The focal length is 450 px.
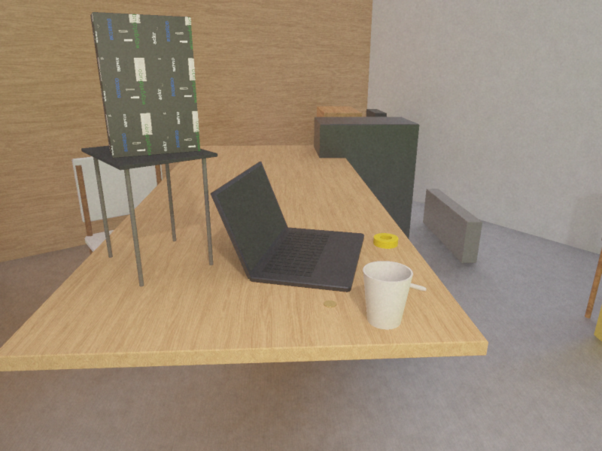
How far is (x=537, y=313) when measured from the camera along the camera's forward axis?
2.44 metres

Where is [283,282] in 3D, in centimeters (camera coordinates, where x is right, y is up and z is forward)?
(-3.8, -12.1, 95.2)

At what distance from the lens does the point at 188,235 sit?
4.048 feet

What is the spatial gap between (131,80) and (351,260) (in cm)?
60.9

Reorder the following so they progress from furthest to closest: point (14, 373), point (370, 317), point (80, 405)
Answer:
point (14, 373), point (80, 405), point (370, 317)

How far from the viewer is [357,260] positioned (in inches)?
41.58

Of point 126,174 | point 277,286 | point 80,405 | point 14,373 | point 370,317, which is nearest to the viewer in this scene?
point 370,317

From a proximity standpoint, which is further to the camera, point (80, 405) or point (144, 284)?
point (80, 405)

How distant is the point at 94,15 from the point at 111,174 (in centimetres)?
153.1

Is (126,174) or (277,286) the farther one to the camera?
(277,286)

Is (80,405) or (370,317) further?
(80,405)

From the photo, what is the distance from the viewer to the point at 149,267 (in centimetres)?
104.1

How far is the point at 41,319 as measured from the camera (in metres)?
0.82

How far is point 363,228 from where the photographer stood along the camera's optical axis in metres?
1.29

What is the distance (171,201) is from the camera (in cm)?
115.5

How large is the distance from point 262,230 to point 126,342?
436 millimetres

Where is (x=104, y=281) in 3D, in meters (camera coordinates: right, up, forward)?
(-0.428, -0.122, 0.971)

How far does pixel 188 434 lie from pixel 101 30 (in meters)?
1.39

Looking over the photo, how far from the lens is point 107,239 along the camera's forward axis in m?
1.07

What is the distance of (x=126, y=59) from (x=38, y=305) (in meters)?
2.13

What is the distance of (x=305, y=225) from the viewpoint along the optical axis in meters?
1.32

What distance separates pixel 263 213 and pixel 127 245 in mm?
370

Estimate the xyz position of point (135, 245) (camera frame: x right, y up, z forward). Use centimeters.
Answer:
(-34.0, -4.1, 91.7)
